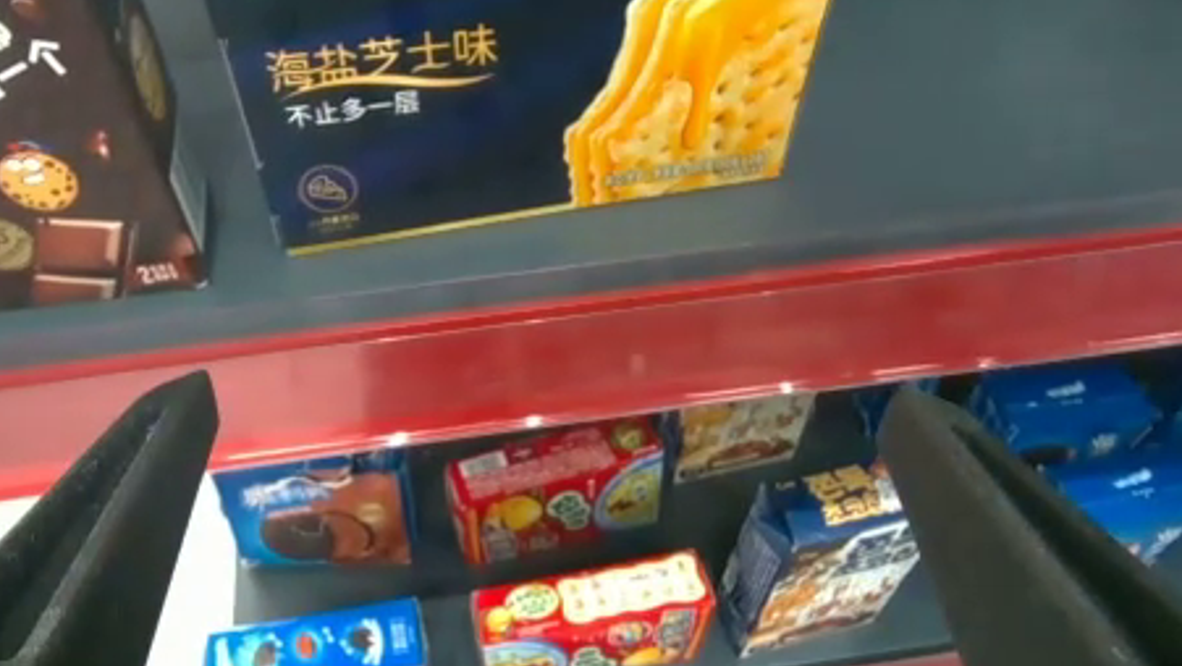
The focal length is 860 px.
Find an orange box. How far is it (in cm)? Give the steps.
Position in the image: (575, 627)
Endpoints: (481, 645), (713, 601)
Apparent span = √((713 − 481)² + (645 − 601)²) = 236 px
Actual span ≈ 14.0 cm
Distance = focal length × actual span / apparent span = 860 × 14.0 / 236 = 51.0 cm
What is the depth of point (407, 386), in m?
0.245
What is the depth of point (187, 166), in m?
0.233
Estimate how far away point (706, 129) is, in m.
0.240
